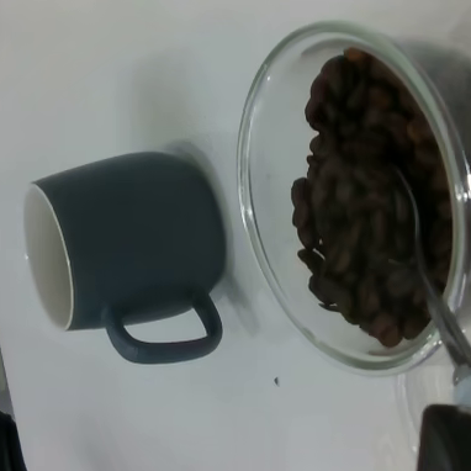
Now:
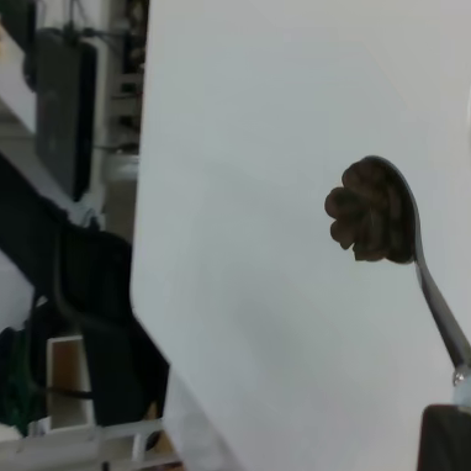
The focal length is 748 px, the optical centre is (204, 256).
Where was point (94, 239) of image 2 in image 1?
hidden
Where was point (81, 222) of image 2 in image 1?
hidden
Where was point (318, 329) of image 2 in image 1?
[108, 438]
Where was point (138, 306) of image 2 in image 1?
out of view
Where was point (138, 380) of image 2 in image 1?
out of view
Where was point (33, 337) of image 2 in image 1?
out of view
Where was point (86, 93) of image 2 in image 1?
out of view
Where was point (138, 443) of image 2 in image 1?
out of view
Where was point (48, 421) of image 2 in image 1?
out of view
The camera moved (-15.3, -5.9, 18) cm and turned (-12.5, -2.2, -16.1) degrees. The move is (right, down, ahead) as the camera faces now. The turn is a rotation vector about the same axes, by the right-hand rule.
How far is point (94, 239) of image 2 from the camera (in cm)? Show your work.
Match in image 1: hidden, so can't triangulate
Depth ≈ 211.7 cm
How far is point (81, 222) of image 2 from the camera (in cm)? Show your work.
Match in image 1: hidden, so can't triangulate
Depth ≈ 239.9 cm
